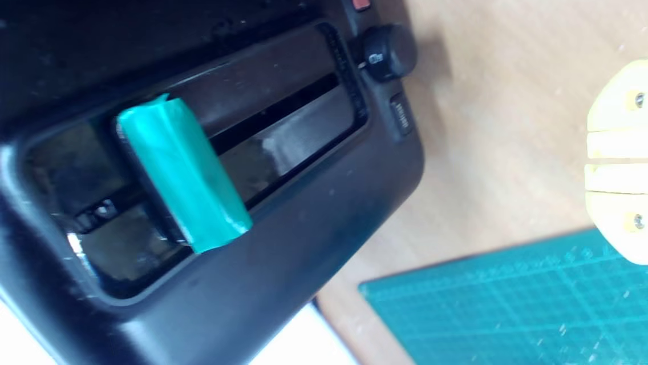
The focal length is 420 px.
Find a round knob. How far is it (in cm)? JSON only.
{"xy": [389, 41], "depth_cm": 26.6}
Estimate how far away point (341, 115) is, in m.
0.26
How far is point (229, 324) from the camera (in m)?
0.19
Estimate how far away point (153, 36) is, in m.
0.18
